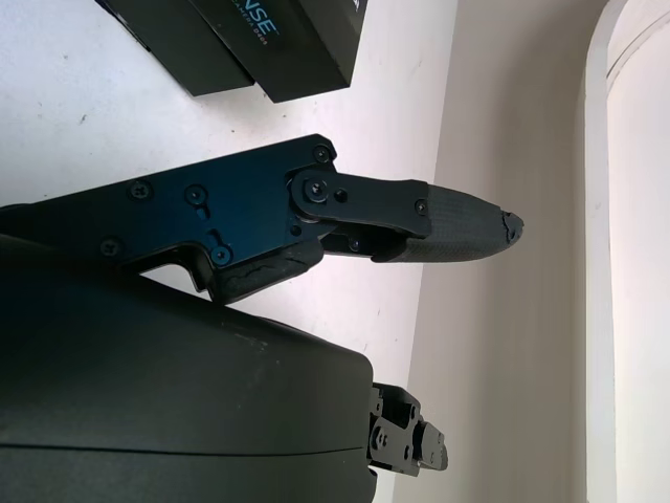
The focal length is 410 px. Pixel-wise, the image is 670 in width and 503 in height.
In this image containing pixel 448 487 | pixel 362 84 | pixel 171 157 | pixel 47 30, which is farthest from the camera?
pixel 448 487

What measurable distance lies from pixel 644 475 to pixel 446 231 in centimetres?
79.4

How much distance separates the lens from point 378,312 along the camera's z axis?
49.5 cm

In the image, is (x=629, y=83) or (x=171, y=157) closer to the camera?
(x=171, y=157)

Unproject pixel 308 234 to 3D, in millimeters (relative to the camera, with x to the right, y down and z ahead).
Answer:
(-7, -4, 86)

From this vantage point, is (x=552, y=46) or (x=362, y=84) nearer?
(x=362, y=84)

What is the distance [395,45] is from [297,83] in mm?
365

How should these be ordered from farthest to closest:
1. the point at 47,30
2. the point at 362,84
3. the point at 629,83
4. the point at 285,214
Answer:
1. the point at 629,83
2. the point at 362,84
3. the point at 47,30
4. the point at 285,214

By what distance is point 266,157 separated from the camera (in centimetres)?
8.4

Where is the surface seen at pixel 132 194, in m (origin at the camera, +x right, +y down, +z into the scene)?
(-0.037, -0.010, 0.071)

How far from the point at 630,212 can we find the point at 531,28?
0.509 m

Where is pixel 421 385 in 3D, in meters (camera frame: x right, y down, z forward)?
(0.139, 0.238, 0.738)

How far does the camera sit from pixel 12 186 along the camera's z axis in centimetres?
13.2

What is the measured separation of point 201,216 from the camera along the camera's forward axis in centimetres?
7.6

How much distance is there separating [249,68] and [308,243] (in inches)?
4.86

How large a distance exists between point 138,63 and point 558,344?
0.786m

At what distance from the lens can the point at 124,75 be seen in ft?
0.550

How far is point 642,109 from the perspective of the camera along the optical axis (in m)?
0.828

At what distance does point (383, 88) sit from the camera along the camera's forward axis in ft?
1.512

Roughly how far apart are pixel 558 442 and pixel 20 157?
0.804m

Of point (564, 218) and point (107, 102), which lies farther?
point (564, 218)

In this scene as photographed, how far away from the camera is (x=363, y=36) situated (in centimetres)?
40.3

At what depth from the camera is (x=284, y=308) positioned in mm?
300
